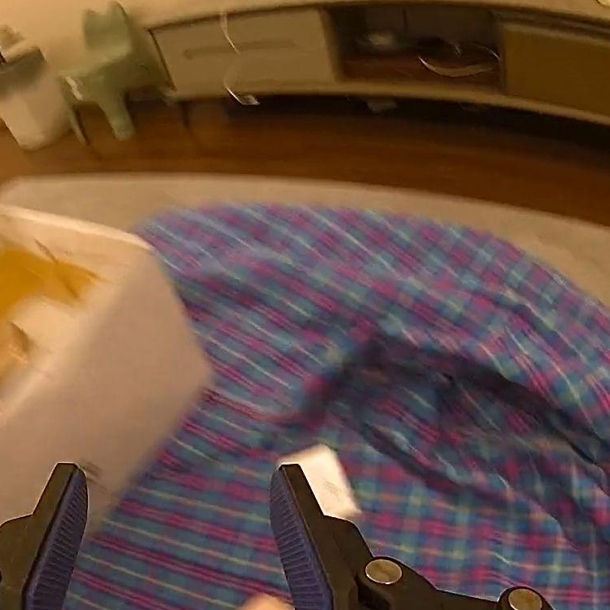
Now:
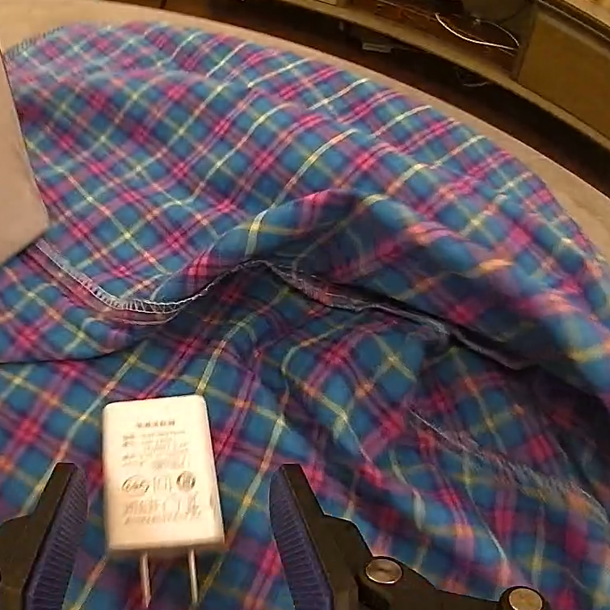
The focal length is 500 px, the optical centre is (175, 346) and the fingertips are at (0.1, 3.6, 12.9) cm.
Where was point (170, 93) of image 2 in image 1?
[258, 270]
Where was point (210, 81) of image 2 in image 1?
[280, 254]
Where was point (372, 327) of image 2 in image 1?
[404, 385]
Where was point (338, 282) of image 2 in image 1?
[382, 366]
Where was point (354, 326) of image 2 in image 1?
[395, 388]
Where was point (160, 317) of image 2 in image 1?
[298, 413]
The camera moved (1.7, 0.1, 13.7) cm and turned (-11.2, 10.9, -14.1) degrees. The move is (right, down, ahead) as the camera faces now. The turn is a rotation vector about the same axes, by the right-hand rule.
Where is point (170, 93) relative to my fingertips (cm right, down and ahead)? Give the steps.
Same point in image 1: (258, 270)
Lens distortion: too large to triangulate
Estimated depth ≈ 20.9 cm
Right of the camera ≈ -0.3 cm
Down from the camera ≈ -11.7 cm
Offset = (right, down, depth) − fingertips = (-0.3, -11.7, 20.9) − (0.1, 3.6, 12.9) = (-0.4, -15.3, 8.0) cm
Is that point where the fingertips would close? no
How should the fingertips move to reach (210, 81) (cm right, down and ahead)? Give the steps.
Same point in image 1: (280, 254)
Lens distortion: too large to triangulate
Estimated depth ≈ 20.6 cm
Right of the camera ≈ 1.6 cm
Down from the camera ≈ -12.2 cm
Offset = (right, down, depth) − fingertips = (1.6, -12.2, 20.6) − (0.1, 3.6, 12.9) = (1.5, -15.8, 7.7) cm
Is that point where the fingertips would close? no
